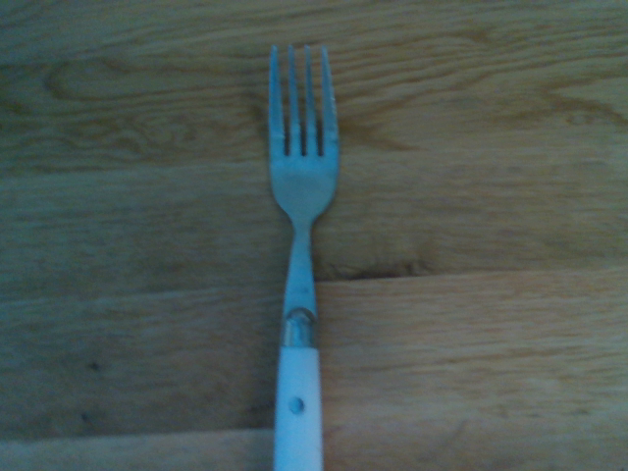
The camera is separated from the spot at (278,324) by 221 mm.
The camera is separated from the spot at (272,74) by 239 mm.
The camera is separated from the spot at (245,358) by 220 mm.
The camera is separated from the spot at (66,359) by 225 mm.
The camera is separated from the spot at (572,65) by 237 mm.
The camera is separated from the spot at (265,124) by 241 mm.
